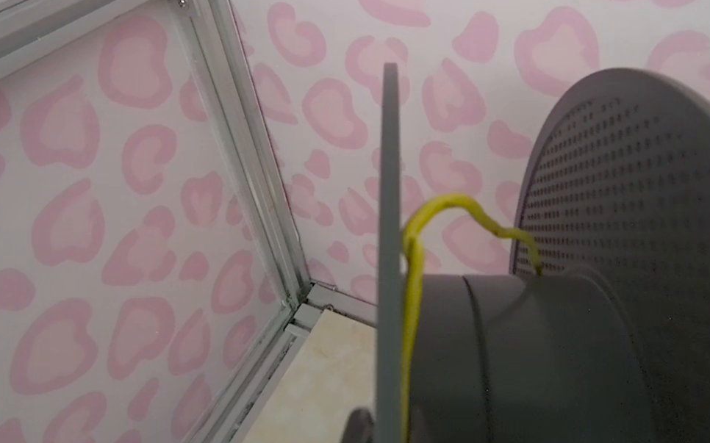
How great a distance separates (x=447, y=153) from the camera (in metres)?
0.42

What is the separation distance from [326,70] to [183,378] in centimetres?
34.3

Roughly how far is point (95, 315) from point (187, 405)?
17.4 centimetres

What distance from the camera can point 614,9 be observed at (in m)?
0.28

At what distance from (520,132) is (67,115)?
34.2cm

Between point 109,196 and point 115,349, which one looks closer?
point 109,196

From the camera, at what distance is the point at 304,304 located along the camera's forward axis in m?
0.64

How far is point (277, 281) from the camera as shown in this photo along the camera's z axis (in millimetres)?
645

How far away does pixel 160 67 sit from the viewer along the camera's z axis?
0.43 meters

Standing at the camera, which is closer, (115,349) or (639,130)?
(639,130)

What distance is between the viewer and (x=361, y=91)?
42.3cm

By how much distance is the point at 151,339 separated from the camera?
0.51 metres

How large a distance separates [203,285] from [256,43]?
0.25 m

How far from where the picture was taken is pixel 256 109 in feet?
1.63

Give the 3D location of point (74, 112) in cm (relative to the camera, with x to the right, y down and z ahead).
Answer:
(-21.1, -7.9, 38.1)

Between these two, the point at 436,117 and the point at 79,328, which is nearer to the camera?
the point at 436,117

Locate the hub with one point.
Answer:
[537,402]

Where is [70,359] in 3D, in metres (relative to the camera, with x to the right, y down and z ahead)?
(-0.233, 0.103, 0.440)
